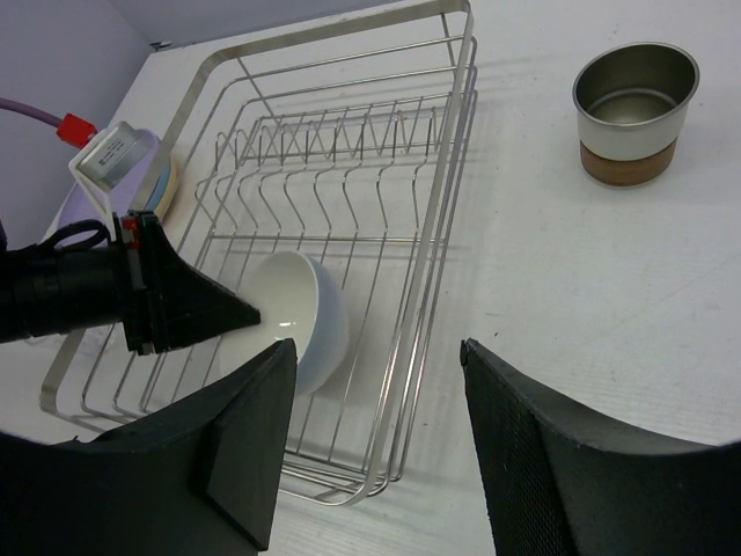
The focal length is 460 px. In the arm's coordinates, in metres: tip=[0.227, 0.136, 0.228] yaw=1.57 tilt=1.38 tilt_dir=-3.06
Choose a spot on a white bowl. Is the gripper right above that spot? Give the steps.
White bowl: pixel (294, 292)
Where the gripper would land: (496, 441)
Gap right in the picture ≈ -0.138 m
Gap up in the picture ≈ 0.116 m
Picture right, in the arm's axes = (cos(yaw), sin(yaw)) = (cos(1.57), sin(1.57)) = (0.001, 1.000)
Picture up, in the arm's axes = (-sin(yaw), cos(yaw)) = (-1.000, 0.001)
Move = gap right × picture right + gap up × picture up = -0.138 × (0.001, 1.000) + 0.116 × (-1.000, 0.001) = (-0.116, -0.138) m
Goal = tip + move = (0.227, 0.136) + (-0.116, -0.138) = (0.111, -0.002) m
Distance to move = √((-0.116)² + (-0.138)²) = 0.180 m
Lined up (within 0.02 m)? 0.180 ≥ 0.02, so no
